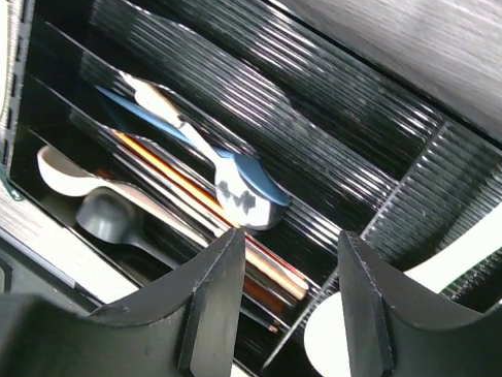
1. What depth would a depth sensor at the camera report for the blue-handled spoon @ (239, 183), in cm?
25 cm
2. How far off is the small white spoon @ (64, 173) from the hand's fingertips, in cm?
22 cm
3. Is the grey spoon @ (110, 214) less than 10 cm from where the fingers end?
no
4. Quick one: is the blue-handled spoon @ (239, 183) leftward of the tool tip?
yes
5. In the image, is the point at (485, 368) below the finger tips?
yes
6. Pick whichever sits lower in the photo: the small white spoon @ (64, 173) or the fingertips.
the fingertips
